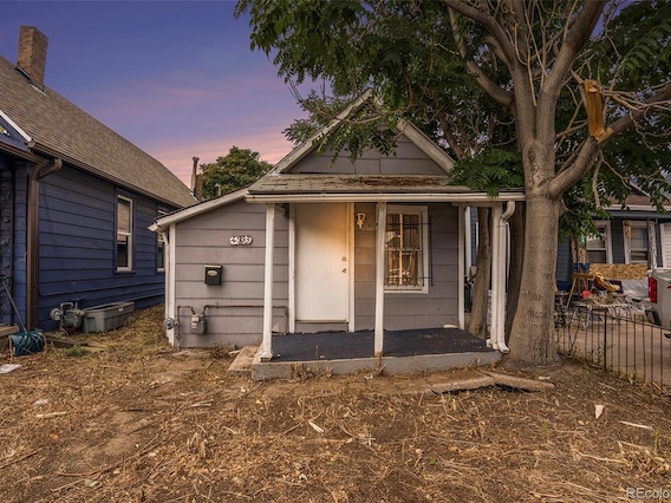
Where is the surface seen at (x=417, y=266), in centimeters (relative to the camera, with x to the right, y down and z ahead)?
(145, 26, 674)

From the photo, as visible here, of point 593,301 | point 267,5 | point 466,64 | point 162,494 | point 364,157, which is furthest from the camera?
point 593,301

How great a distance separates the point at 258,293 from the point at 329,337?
4.97 ft

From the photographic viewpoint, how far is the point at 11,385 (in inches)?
181

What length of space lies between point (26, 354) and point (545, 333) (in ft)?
25.3

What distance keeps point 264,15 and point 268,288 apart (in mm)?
3188

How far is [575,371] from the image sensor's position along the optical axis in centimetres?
479

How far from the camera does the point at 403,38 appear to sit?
504 cm

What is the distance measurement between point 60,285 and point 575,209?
9.55m

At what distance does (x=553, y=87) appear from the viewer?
4.79m

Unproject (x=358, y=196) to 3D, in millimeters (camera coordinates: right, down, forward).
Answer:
(292, -708, 4870)

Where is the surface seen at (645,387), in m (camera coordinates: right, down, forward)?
(3.63, 1.60, 4.52)

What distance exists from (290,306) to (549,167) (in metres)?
4.35

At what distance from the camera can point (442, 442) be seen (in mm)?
3209

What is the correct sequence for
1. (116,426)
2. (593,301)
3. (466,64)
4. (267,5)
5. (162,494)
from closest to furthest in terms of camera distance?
1. (162,494)
2. (116,426)
3. (267,5)
4. (466,64)
5. (593,301)

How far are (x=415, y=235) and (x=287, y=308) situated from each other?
259 centimetres

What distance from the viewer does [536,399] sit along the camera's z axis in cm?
409

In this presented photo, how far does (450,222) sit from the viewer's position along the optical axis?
672 cm

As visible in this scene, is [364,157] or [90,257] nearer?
[364,157]

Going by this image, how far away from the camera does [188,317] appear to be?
6.57m

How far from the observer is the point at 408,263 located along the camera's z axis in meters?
6.75

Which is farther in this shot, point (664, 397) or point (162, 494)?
point (664, 397)

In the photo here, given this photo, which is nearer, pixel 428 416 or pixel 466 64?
pixel 428 416
